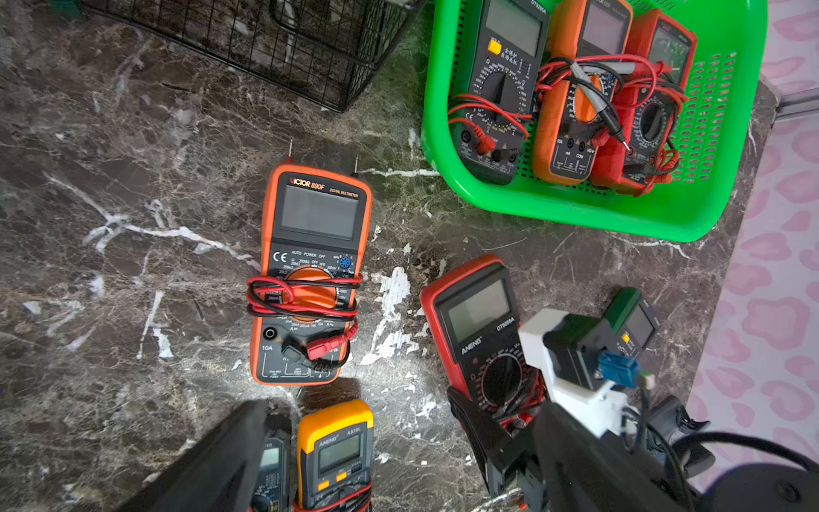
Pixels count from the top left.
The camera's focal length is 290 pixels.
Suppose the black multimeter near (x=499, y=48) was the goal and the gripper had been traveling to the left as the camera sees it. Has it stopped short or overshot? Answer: overshot
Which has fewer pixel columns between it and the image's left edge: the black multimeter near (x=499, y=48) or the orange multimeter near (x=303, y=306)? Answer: the orange multimeter
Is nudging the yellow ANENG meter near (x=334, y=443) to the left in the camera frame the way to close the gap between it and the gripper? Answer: no
